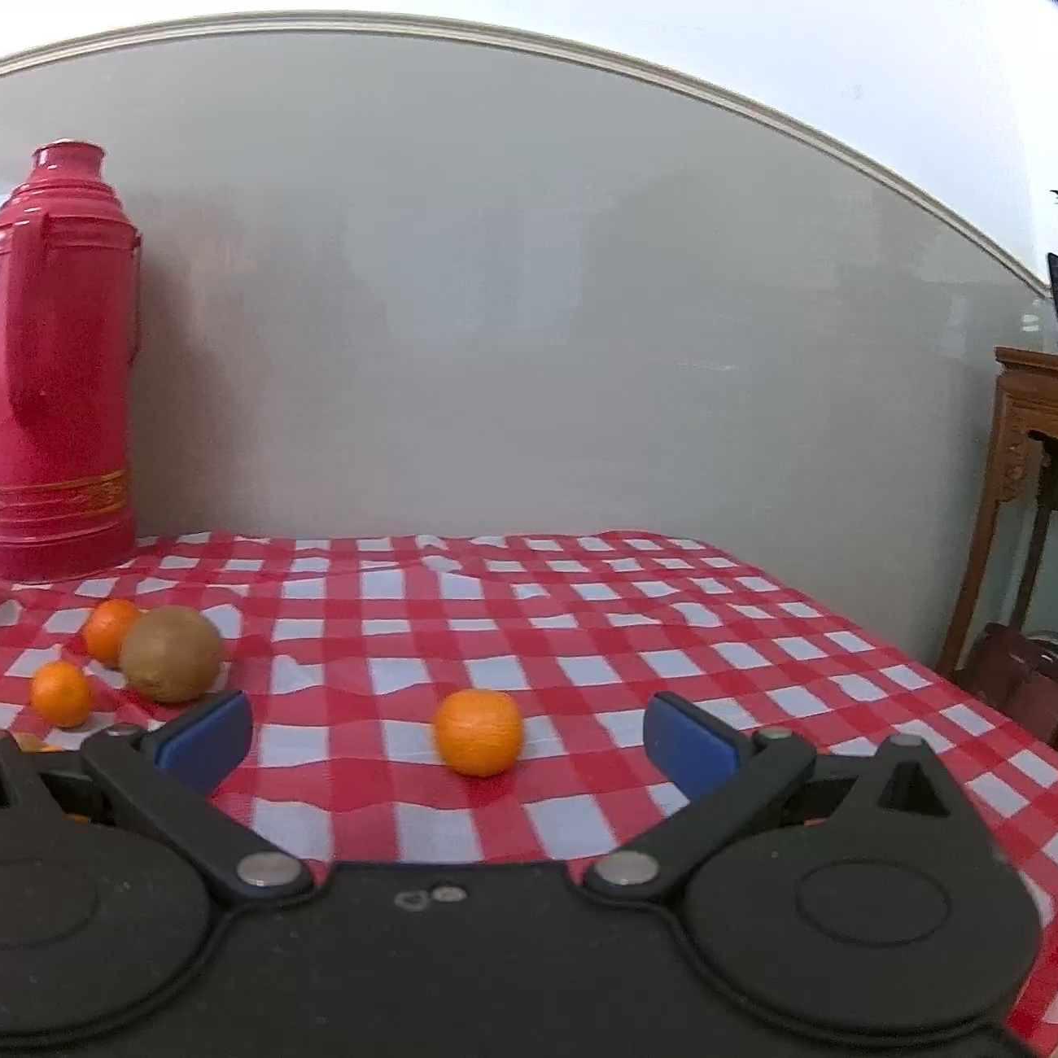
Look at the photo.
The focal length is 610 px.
Is the tall red thermos or the lone tangerine the larger object in real life? tall red thermos
Is the tall red thermos a place that the lone tangerine reaches by moving closer to the camera or farther from the camera? farther
In which direction, left or right, would the kiwi need to slide to be horizontally centred in this wrist-camera image? right
To get the tall red thermos to the kiwi, which way does it have to go in the frame: down or up? down
